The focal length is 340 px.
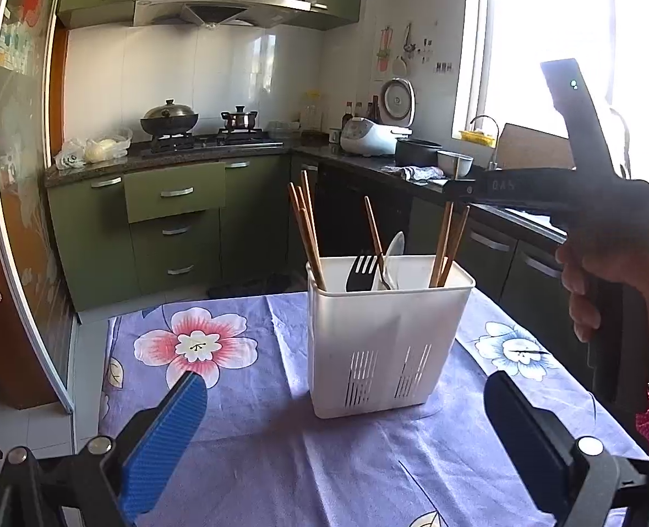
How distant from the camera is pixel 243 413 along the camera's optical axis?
0.325m

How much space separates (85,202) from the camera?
1.247 metres

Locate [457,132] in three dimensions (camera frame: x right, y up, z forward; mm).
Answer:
(650, 658, 1503)

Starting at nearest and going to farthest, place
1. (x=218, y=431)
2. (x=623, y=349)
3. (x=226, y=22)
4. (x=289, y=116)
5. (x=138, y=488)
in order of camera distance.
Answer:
(x=138, y=488)
(x=623, y=349)
(x=218, y=431)
(x=226, y=22)
(x=289, y=116)

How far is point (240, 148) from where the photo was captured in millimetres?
1581

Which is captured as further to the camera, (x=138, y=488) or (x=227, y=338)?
(x=227, y=338)

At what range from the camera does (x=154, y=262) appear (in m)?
1.582

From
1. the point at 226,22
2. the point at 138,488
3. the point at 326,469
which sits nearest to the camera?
the point at 138,488

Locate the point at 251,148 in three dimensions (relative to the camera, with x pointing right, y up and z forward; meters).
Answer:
(-0.373, 0.584, 1.619)

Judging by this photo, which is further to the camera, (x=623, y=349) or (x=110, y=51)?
(x=110, y=51)

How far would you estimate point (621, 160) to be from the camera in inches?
4.87

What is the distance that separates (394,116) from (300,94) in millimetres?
906

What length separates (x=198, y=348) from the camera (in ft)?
1.348

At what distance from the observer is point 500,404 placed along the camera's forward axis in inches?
3.43

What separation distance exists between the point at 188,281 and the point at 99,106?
120.5 cm

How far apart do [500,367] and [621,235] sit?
0.334 m

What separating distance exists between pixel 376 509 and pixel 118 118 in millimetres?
2158

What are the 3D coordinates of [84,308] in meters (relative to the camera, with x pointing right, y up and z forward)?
(-1.275, -0.215, 1.453)

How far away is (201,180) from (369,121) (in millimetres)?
808

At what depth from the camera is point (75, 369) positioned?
1.189 m

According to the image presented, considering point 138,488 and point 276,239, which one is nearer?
point 138,488

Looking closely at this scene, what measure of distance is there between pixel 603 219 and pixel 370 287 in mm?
222

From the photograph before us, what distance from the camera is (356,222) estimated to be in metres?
1.374
